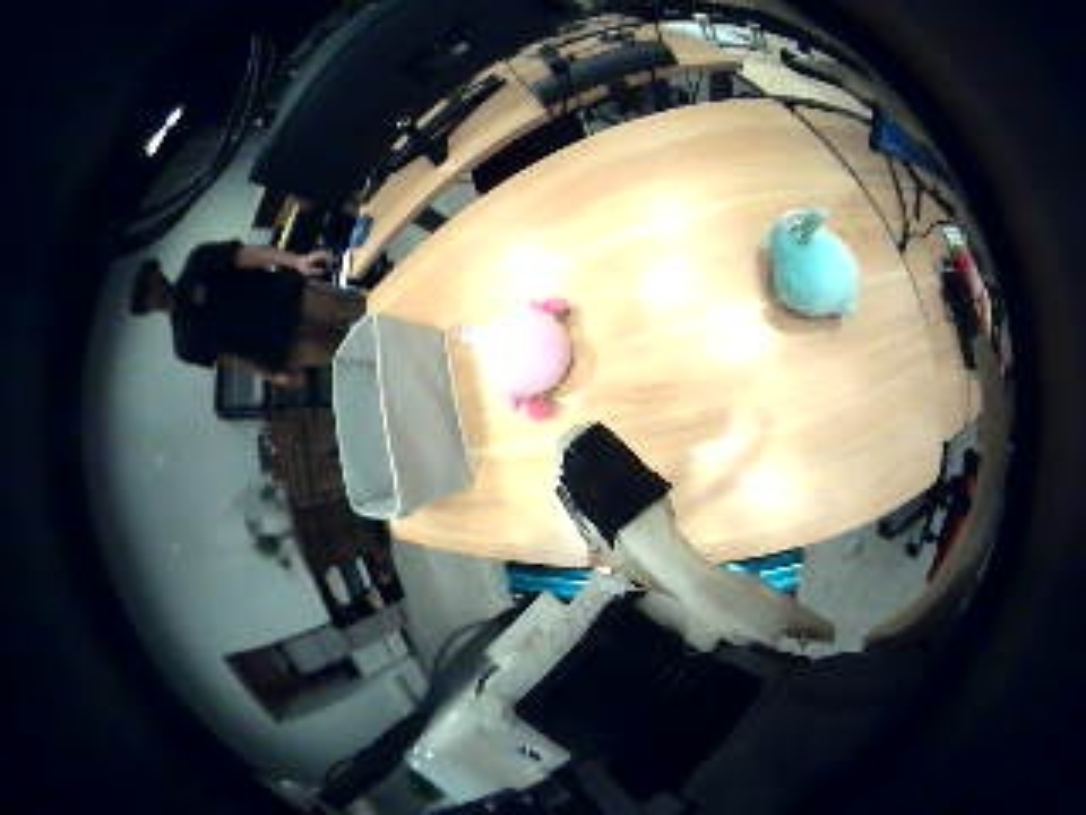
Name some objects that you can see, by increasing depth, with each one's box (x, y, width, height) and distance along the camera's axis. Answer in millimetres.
1. pink plush toy: [465, 299, 109, 122], 307 mm
2. gray storage bin: [333, 316, 139, 204], 353 mm

